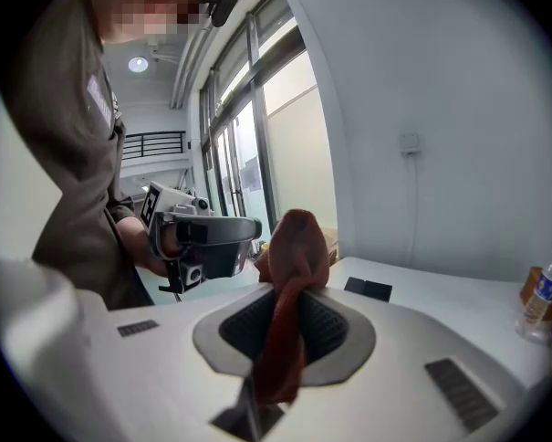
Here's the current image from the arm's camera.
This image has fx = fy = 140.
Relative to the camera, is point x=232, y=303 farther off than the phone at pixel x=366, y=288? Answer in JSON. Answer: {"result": false}
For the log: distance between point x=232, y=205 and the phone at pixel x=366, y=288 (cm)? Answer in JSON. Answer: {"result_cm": 228.8}
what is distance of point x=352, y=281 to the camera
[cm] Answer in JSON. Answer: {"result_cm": 31.9}
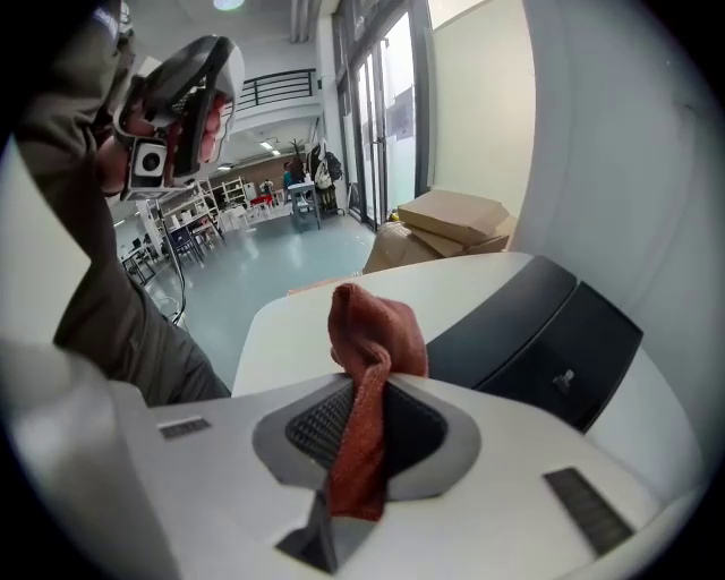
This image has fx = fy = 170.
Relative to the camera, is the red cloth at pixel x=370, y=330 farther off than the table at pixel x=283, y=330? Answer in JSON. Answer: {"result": false}
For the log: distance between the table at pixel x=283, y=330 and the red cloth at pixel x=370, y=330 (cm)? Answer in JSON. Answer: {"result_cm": 14.8}
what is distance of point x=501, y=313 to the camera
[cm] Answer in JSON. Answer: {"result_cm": 10.4}
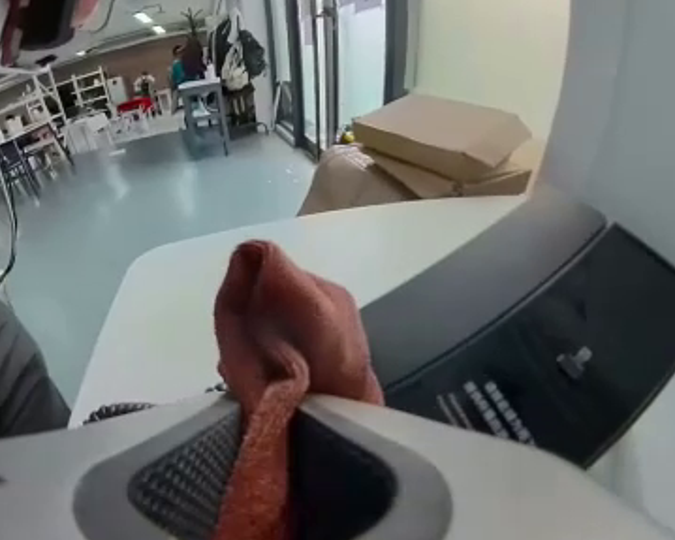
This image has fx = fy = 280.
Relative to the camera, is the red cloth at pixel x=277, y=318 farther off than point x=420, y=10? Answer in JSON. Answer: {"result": false}
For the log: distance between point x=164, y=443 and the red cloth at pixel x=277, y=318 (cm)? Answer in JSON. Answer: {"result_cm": 5.4}
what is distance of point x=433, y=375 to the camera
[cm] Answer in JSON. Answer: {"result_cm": 12.2}
